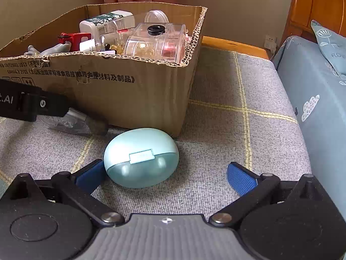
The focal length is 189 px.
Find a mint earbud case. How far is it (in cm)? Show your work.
Location: (141, 157)
Endpoints: (104, 165), (178, 150)
Apparent size = sqrt((178 - 104)^2 + (165 - 150)^2) = 76 px
Physical size: about 5.2 cm
Distance = focal length * physical size / apparent size = 189 * 5.2 / 76 = 12.9 cm
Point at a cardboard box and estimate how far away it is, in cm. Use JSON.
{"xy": [123, 87], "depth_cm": 13.8}
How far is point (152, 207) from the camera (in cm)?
12.9
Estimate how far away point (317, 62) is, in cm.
60.7
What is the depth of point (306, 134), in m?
0.57
